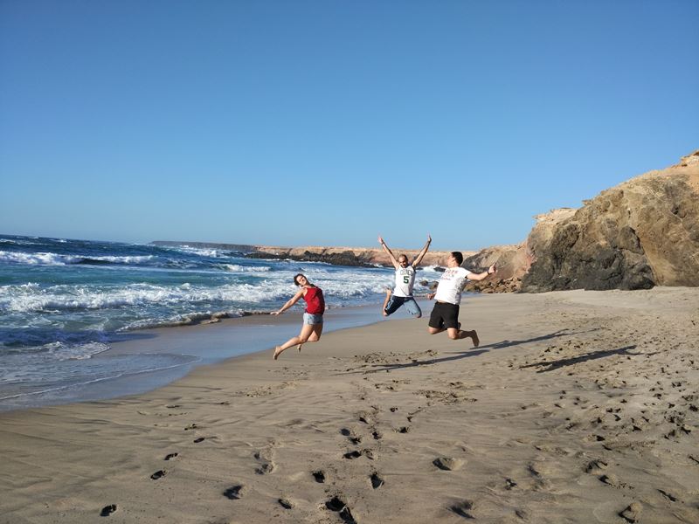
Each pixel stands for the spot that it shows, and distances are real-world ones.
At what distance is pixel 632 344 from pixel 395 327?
235 inches

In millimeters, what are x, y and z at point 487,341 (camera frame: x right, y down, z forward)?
(2785, 1618, 10125)

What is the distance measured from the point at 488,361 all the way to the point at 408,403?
3.00 m

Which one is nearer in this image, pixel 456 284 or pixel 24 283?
pixel 456 284

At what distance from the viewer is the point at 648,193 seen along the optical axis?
20344 millimetres

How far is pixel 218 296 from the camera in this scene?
19078 millimetres

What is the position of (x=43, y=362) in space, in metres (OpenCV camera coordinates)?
(-4.77, 1.57, 7.79)

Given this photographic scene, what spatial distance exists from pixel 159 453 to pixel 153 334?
309 inches

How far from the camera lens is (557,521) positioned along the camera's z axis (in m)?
2.85

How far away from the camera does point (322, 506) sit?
3.05m

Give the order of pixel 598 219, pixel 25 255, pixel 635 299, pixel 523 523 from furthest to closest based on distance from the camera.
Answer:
1. pixel 25 255
2. pixel 598 219
3. pixel 635 299
4. pixel 523 523

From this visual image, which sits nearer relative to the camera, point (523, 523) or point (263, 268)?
point (523, 523)

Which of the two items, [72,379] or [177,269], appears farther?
[177,269]

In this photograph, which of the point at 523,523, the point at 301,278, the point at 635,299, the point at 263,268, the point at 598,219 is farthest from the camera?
the point at 263,268

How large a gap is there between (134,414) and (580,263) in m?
22.4

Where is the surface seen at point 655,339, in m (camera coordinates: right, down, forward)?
(5.54, 1.40, 9.05)

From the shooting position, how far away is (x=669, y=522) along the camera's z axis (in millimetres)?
2836

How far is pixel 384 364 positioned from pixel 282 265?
48.5 m

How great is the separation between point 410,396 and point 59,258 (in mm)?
36874

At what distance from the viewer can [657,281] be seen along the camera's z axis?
781 inches

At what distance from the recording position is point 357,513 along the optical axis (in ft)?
9.81

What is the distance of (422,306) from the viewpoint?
802 inches

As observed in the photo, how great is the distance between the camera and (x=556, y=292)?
22.7 m
